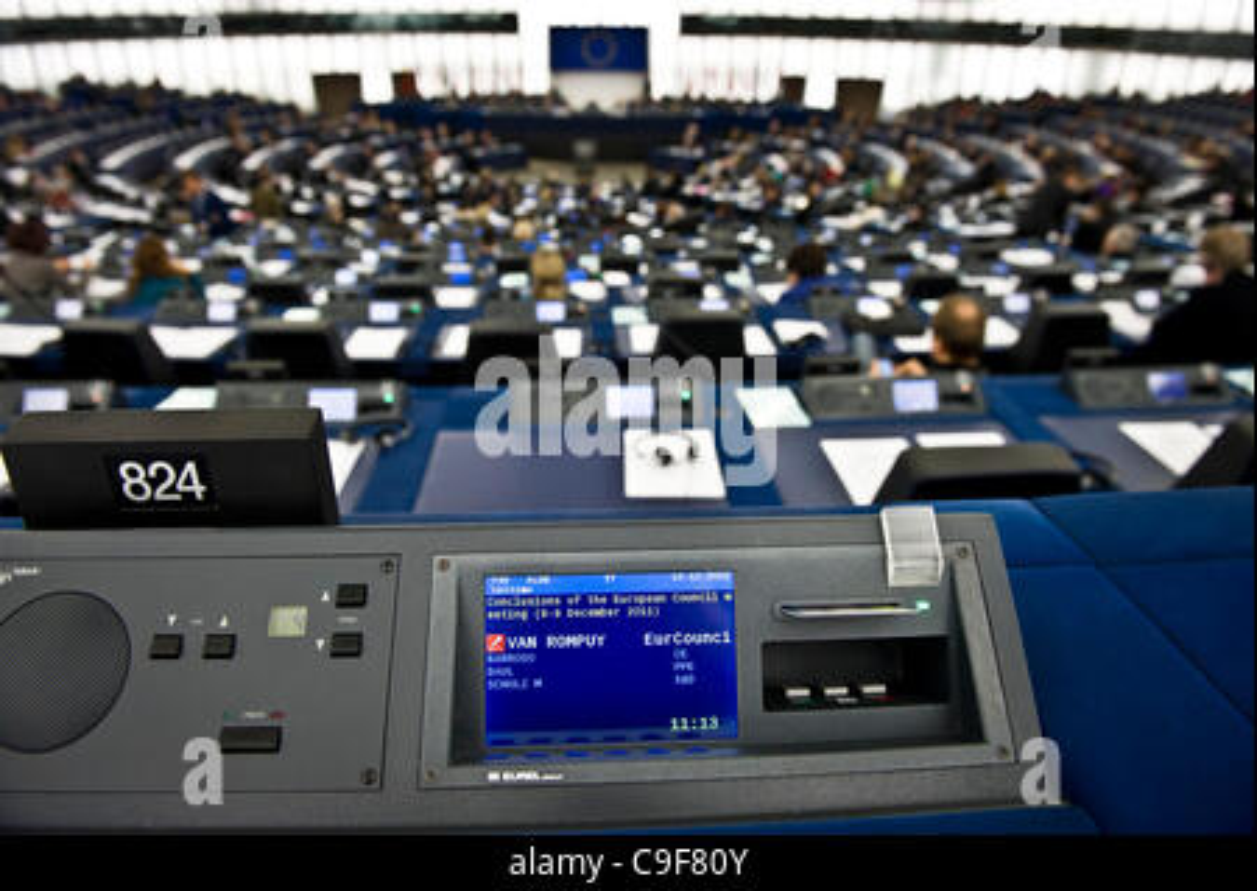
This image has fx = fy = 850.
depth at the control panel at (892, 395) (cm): 169.2
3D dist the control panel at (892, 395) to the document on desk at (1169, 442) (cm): 52.4
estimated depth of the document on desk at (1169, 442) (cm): 163.3
